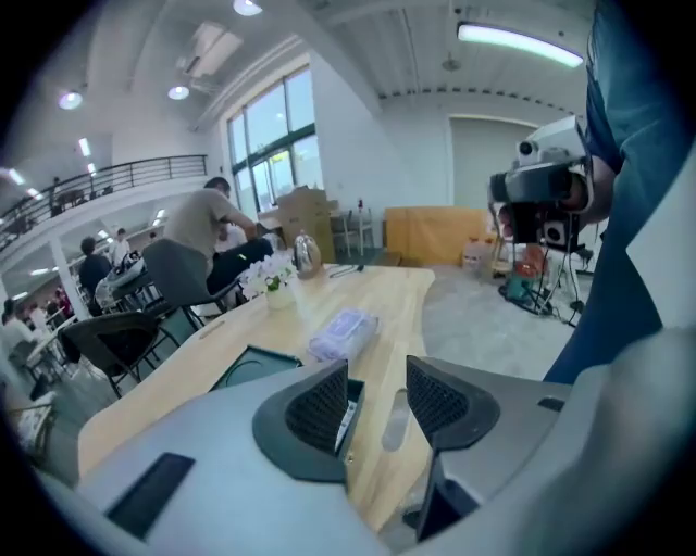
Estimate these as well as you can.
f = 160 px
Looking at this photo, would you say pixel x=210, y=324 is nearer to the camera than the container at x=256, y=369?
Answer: no
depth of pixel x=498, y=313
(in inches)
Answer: It's about 53.4 inches away.
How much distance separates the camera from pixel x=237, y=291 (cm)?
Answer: That's 130.7 centimetres.
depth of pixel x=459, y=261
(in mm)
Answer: Depth: 2426 millimetres.
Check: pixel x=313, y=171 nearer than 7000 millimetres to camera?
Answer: yes
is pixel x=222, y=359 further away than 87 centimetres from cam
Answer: no
